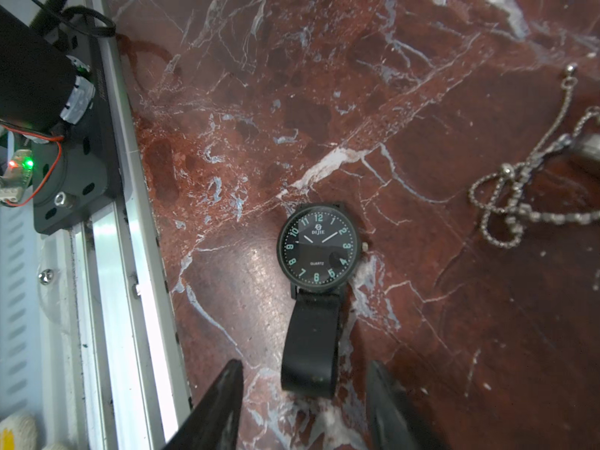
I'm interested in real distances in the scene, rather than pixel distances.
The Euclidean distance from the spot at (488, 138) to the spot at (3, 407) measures 12.5 inches.
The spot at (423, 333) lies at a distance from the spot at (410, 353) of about 0.4 inches.
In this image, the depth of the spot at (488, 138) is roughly 4.7 inches.
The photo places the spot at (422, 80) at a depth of 5.4 inches.
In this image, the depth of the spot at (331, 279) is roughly 4.6 inches.
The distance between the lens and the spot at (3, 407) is 6.4 inches.
